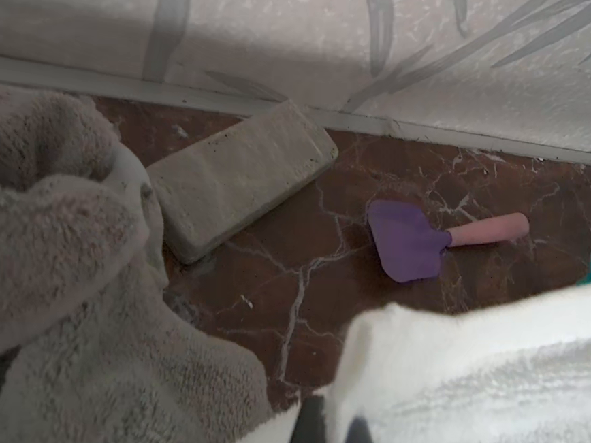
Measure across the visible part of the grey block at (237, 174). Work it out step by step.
True size ≈ 7.0 cm
Opposite edges: (211, 136), (264, 213)
Apparent size = √((264 - 211)² + (213 - 136)²) = 93 px
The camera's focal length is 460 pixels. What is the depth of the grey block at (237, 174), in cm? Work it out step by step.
Distance = focal length · true size / apparent size = 460 · 7.0 / 93 = 34.6 cm
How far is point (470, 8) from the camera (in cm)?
42.4
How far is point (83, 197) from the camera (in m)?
0.148
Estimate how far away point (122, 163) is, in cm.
23.6
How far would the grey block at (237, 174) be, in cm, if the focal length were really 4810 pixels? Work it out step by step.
Distance = focal length · true size / apparent size = 4810 · 7.0 / 93 = 362.0 cm
